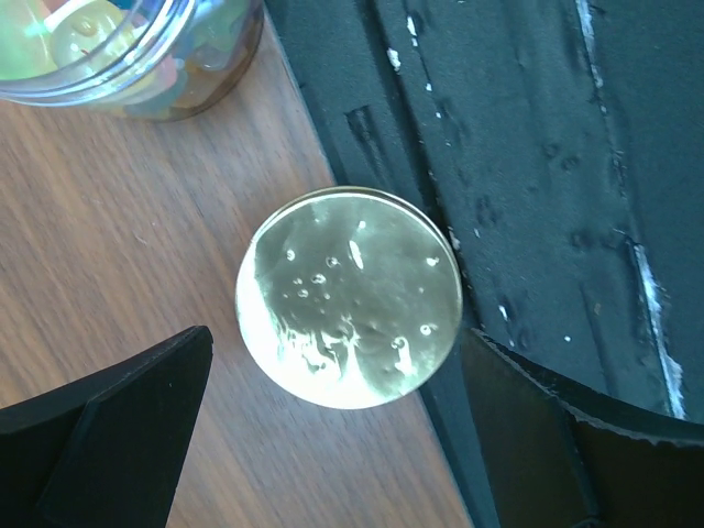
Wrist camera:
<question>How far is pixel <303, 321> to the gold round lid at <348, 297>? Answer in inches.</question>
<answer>about 0.7 inches</answer>
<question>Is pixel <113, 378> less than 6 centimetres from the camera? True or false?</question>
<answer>false</answer>
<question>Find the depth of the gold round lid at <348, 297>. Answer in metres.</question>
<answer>about 0.153 metres</answer>
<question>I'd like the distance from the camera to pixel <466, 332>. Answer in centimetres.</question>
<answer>about 14.4 centimetres</answer>
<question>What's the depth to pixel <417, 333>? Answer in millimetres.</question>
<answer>about 156 millimetres</answer>
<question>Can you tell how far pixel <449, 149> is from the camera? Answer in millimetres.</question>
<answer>about 151 millimetres</answer>
